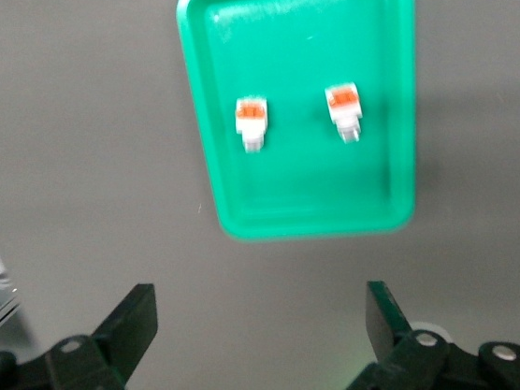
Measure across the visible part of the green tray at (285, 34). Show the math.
Real span ~ 26.5 cm
Opposite edges: (197, 118), (414, 87)
Span in the image = sqrt((414 - 197)**2 + (118 - 87)**2) = 219 px
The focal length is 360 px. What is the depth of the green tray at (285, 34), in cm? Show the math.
Depth = focal length * real span / span in the image = 360 * 26.5 / 219 = 43.6 cm
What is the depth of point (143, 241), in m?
0.563
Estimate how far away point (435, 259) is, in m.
0.533
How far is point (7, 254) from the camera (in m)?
0.595
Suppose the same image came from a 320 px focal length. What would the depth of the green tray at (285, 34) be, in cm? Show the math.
Depth = focal length * real span / span in the image = 320 * 26.5 / 219 = 38.7 cm
